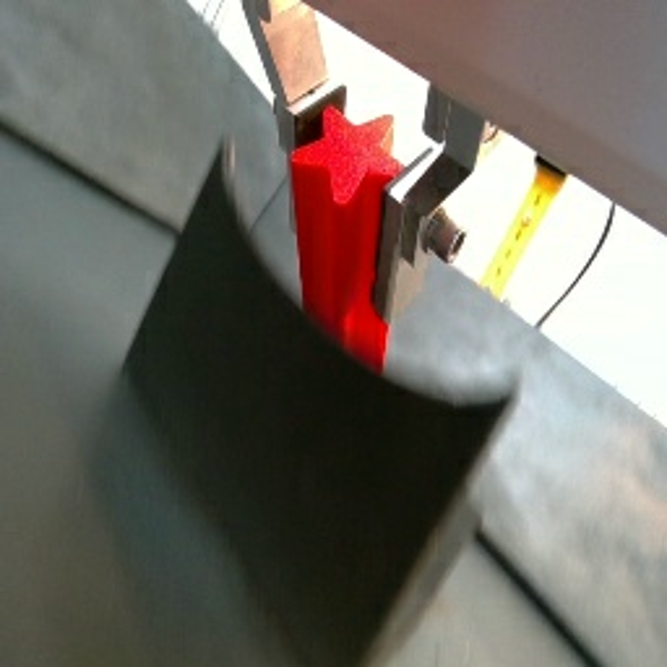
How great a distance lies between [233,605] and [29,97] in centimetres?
31.1

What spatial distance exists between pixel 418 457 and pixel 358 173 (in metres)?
0.060

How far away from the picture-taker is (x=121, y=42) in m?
0.353

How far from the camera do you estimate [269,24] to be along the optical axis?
0.114 m

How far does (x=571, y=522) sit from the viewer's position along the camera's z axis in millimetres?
299

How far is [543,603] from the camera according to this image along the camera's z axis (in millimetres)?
269

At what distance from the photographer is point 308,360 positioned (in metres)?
0.118

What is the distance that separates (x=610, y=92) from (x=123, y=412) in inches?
5.53

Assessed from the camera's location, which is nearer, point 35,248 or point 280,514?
point 280,514

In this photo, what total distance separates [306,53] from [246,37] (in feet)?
2.869

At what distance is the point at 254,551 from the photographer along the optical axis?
0.119 metres

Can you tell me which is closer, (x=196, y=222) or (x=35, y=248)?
(x=196, y=222)

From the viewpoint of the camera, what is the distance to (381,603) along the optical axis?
0.100 metres

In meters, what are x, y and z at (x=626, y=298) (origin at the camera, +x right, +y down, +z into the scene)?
(0.411, -0.039, 0.552)

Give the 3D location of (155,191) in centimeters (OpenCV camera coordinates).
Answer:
(-15.5, -9.9, 36.9)

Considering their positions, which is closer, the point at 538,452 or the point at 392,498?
the point at 392,498

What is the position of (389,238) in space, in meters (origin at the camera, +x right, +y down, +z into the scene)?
(0.017, -0.020, 0.111)

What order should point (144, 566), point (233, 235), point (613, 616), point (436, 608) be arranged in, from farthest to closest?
point (613, 616)
point (436, 608)
point (233, 235)
point (144, 566)

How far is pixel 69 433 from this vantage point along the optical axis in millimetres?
111

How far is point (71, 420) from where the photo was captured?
116 millimetres

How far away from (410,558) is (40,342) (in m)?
0.126

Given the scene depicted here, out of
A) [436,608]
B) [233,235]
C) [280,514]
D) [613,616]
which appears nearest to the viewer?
[280,514]

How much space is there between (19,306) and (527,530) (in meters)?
0.317
